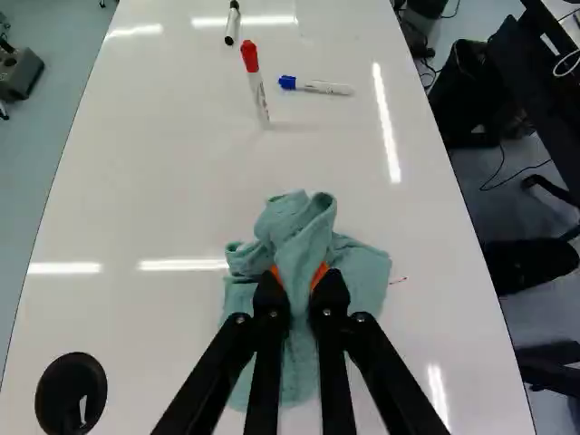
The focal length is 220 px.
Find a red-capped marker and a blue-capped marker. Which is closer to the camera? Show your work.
Red-capped marker: pixel (248, 49), depth ~ 23.5 cm
Blue-capped marker: pixel (291, 83), depth ~ 36.0 cm
Comparison: 23.5 < 36.0
Closer to the camera: red-capped marker
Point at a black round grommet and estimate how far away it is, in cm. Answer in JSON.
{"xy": [71, 390], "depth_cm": 23.0}
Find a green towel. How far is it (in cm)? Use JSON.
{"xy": [293, 230], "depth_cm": 13.8}
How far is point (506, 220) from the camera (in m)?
1.113
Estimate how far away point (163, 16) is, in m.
0.438
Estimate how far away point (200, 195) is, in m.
0.307
